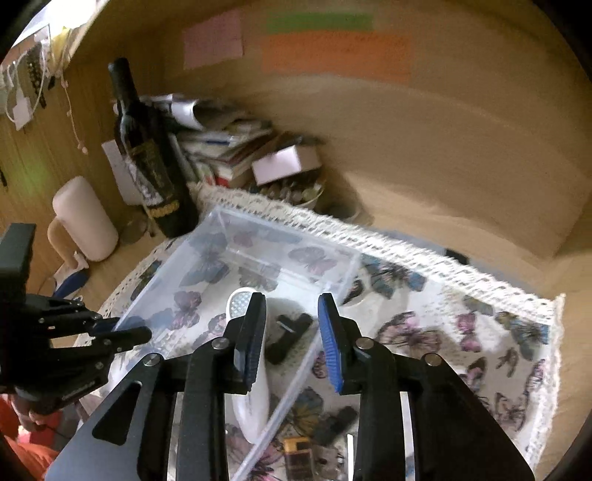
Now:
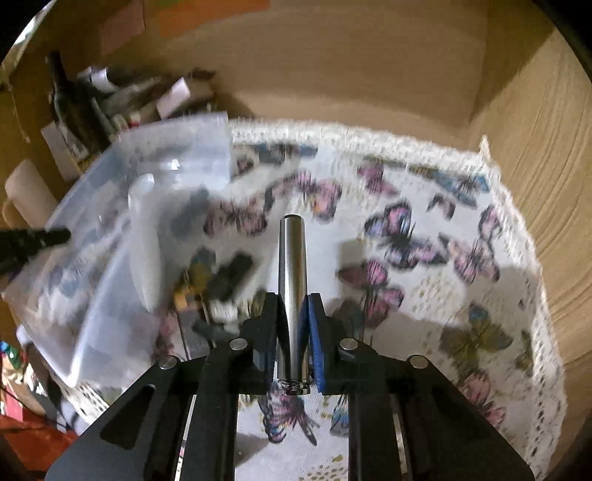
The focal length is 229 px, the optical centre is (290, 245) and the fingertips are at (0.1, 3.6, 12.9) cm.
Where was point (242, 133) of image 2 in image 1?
[355, 240]
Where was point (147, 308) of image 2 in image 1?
[247, 437]
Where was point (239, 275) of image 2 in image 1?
[343, 424]
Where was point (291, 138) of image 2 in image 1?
[403, 262]
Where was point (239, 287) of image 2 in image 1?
[340, 434]
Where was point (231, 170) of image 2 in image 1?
[343, 294]
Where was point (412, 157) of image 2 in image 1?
[501, 301]
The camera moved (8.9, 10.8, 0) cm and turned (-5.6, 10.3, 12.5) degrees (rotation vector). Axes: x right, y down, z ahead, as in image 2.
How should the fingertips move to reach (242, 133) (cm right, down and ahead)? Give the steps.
Match in image 1: (355, 240)
Lens distortion: too large to triangulate
Depth by eye ≈ 28.5 cm
Right of the camera ≈ -6.6 cm
Down from the camera ≈ -15.5 cm
From the fingertips = (right, down, depth) − fingertips = (-6.6, -15.5, 28.5) − (0.1, 3.6, 12.9) = (-6.7, -19.1, 15.6) cm
Would closing now pinch that exact spot? no
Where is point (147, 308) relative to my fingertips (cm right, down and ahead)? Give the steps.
Match in image 1: (247, 437)
Lens distortion: too large to triangulate
Depth by eye ≈ 14.8 cm
Right of the camera ≈ -11.1 cm
Down from the camera ≈ 4.9 cm
From the fingertips = (right, down, depth) − fingertips = (-11.1, 4.9, 14.8) − (0.1, 3.6, 12.9) = (-11.2, 1.3, 1.9) cm
Would closing now pinch that exact spot? no
